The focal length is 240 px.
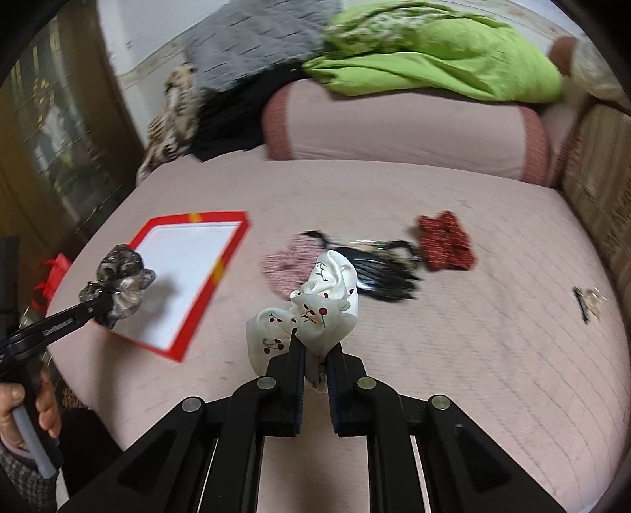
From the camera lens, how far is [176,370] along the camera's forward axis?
24.4 centimetres

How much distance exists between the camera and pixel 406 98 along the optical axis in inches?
16.80

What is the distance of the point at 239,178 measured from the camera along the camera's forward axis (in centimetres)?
55.5

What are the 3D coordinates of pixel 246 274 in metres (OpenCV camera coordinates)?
(-0.093, 0.004, 0.337)

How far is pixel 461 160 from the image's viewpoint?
0.456m

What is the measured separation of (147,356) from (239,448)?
306 millimetres

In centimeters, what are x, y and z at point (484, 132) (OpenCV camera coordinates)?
(40.6, -32.9, 39.1)

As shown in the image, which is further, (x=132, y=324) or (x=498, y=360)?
(x=132, y=324)

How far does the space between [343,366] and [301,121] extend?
0.617 meters

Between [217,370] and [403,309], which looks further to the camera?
[403,309]

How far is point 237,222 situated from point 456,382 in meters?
0.402

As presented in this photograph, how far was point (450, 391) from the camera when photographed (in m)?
0.190

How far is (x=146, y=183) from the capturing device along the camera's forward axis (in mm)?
700

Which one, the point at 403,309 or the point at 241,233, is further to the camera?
the point at 241,233

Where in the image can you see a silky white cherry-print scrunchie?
[316, 304]

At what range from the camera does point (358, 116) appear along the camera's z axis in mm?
484

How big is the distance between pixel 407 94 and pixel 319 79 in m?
0.234

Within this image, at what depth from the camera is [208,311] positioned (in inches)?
11.88
